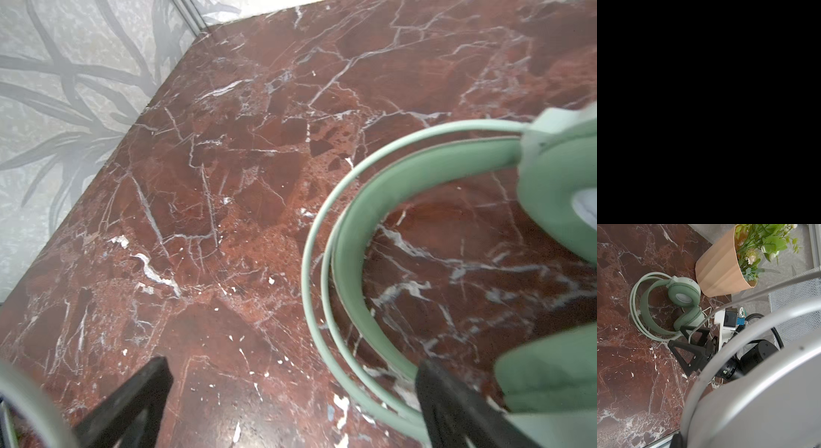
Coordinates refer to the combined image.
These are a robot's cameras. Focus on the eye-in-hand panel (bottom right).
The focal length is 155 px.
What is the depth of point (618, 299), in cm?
39.1
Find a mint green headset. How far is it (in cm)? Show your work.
Location: (683, 296)
Endpoints: (630, 310), (699, 301)
Size in the image = √((699 − 630)² + (310 − 301)²) = 70 px
Real size ≈ 20.9 cm
Distance from the camera = focal length × real size / size in the image = 155 × 20.9 / 70 = 46.3 cm
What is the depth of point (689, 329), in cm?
41.4
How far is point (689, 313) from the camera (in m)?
0.459
